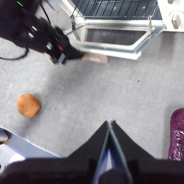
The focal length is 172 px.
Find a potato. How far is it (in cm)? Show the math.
Pixel: (28, 105)
Edge pixels: (19, 96), (36, 114)
Span in the image = √((36 − 19)² + (114 − 96)²) = 25 px
True span ≈ 8.0 cm
Depth = focal length × true span ÷ span in the image = 172 × 8.0 ÷ 25 = 55.0 cm
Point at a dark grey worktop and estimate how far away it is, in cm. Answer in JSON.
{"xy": [112, 92], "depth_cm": 48.3}
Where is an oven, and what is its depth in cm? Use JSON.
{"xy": [177, 13], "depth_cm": 36.6}
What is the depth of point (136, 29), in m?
0.482
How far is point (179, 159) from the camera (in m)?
0.319
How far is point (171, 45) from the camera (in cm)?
45.4
